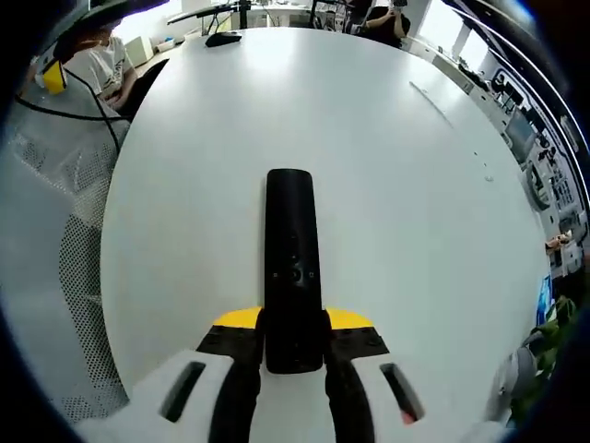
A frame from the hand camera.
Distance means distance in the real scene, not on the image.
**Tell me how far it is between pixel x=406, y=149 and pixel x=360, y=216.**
approx 12.9 centimetres

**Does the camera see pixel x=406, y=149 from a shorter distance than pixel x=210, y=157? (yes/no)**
no

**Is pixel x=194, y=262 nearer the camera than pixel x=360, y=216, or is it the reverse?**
Pixel x=194, y=262 is nearer.

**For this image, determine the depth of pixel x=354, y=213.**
16.0 centimetres.

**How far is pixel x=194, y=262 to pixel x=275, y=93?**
About 22.9 centimetres, straight-line.

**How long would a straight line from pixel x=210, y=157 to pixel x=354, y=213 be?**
About 14.4 centimetres.

